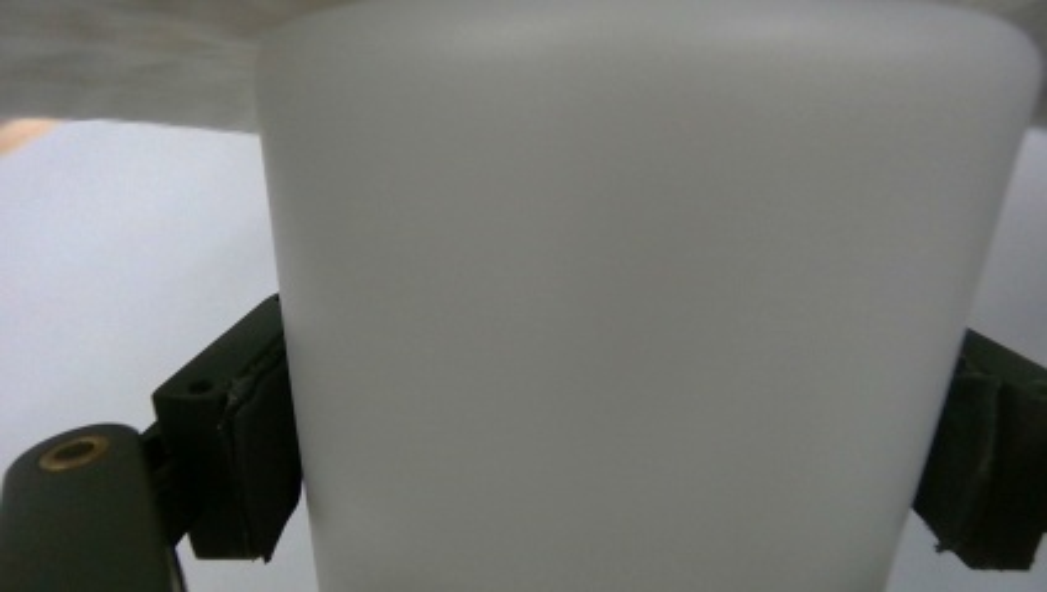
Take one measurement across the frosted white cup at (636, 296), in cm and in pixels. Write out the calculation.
Real size ~ 7.9 cm
Edges: (282, 296), (971, 296)
Apparent size = 971 - 282 = 689 px
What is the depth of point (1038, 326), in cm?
16.8
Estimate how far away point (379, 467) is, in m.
0.06
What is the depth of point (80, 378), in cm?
20.2
